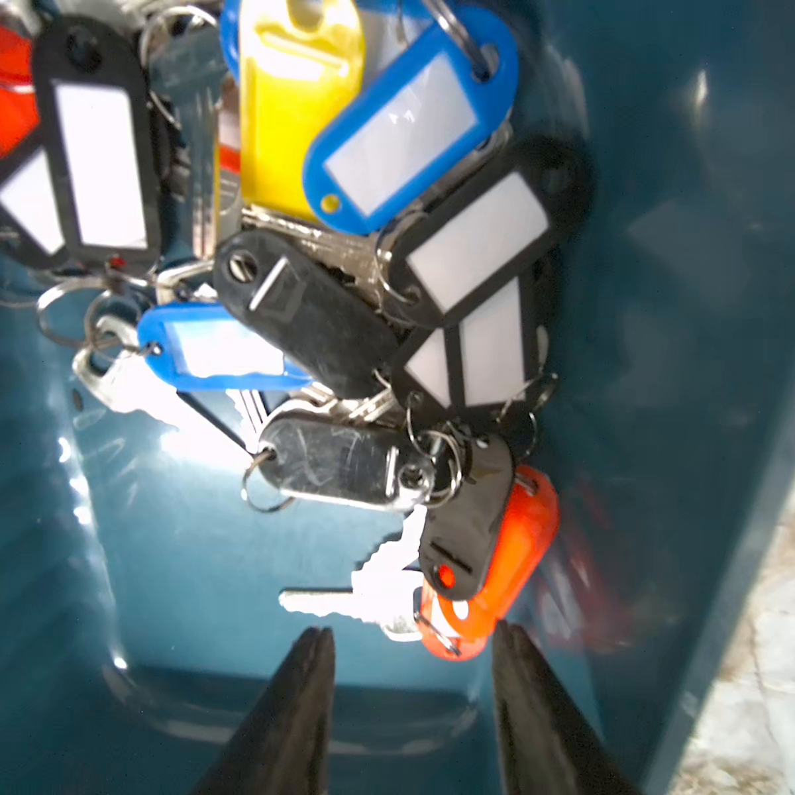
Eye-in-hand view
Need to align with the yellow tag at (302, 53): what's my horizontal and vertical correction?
0.8 in left; 4.1 in up.
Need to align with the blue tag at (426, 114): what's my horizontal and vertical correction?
0.0 in right; 3.7 in up.
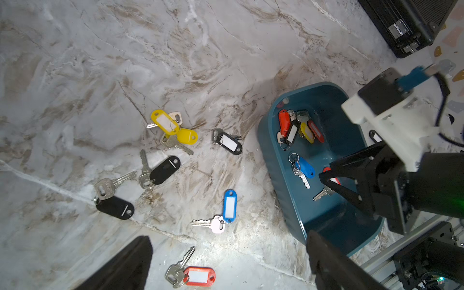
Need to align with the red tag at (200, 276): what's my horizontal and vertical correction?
1.7 in left; 6.8 in down.
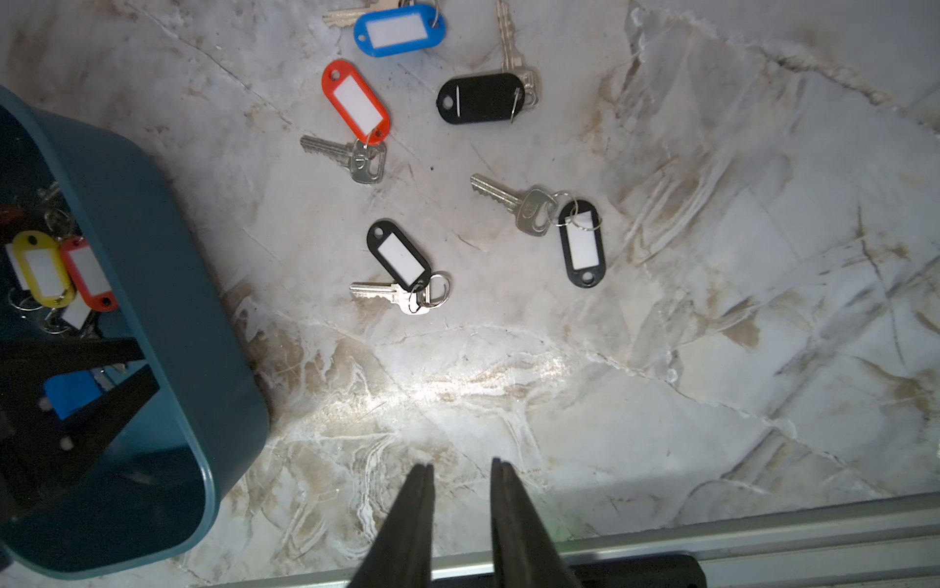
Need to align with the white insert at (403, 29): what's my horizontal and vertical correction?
1.3 in left; 5.0 in up.
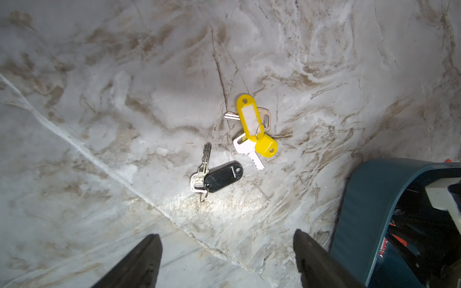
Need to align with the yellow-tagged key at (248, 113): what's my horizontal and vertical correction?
0.9 in right; 1.7 in up.
